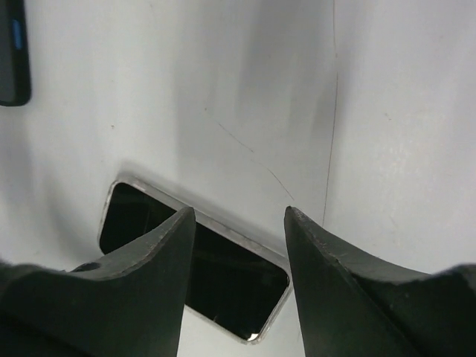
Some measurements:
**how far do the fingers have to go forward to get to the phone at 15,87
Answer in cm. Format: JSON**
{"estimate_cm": 12.3}

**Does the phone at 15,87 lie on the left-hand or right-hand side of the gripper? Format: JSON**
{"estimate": "left"}

